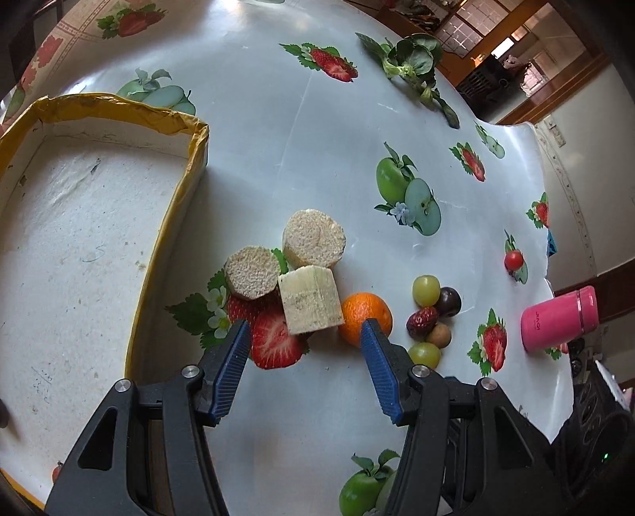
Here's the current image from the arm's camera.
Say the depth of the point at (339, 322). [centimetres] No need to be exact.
13 cm
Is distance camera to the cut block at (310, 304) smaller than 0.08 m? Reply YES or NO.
NO
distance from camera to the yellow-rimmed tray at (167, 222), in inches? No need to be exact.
4 in
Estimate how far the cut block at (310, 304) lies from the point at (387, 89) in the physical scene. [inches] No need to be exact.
11 in
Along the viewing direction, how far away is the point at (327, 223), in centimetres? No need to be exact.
15 cm
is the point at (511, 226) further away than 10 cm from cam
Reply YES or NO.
YES
